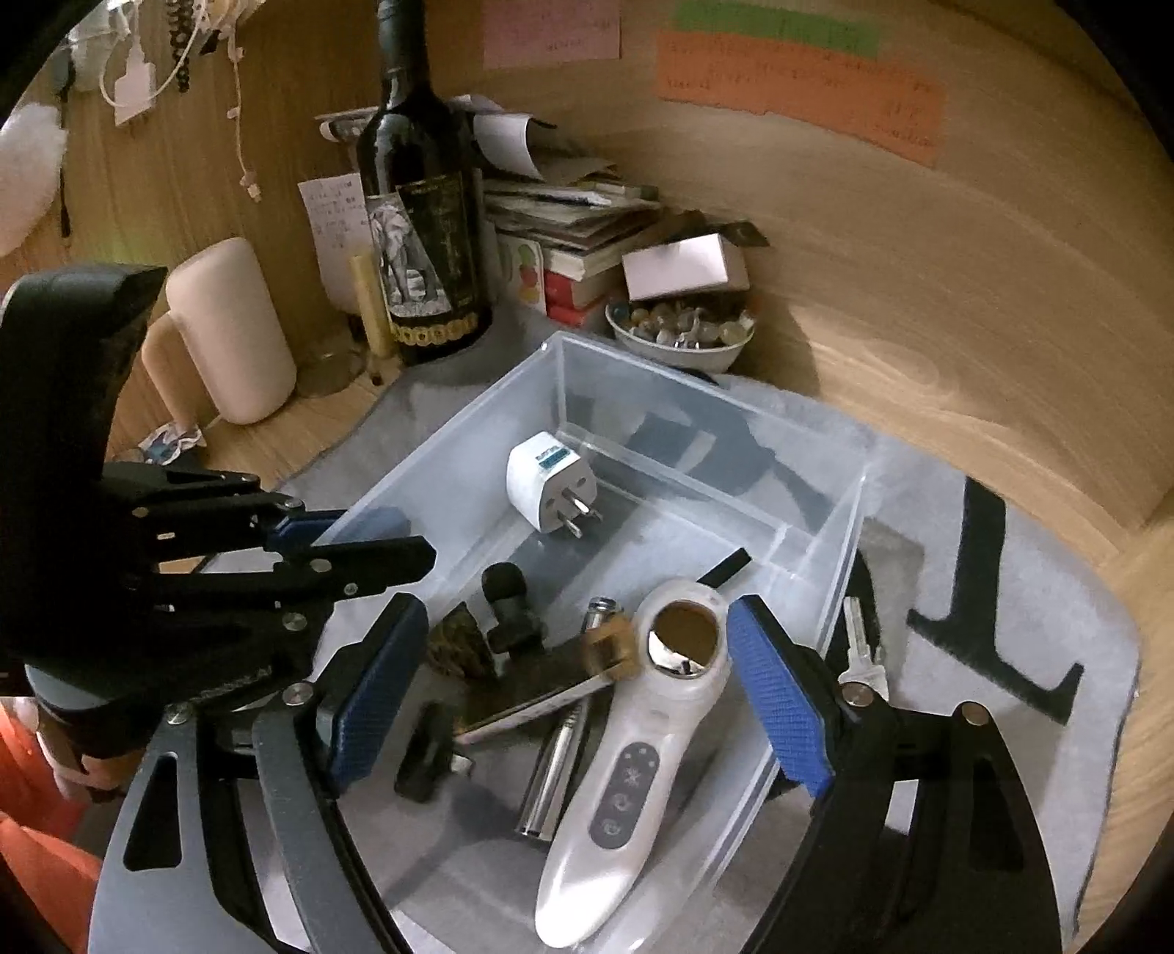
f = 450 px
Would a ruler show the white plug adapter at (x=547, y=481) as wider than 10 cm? No.
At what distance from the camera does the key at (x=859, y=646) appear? 17.7 cm.
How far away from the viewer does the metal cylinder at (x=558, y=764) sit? 14.2 cm.
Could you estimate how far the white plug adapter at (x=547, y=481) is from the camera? 20.1 cm.
